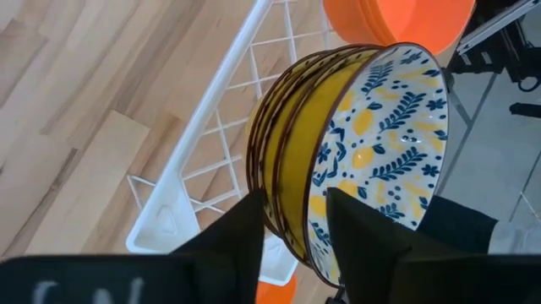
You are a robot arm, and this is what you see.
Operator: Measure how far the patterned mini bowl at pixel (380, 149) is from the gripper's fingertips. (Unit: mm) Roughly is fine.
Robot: 99
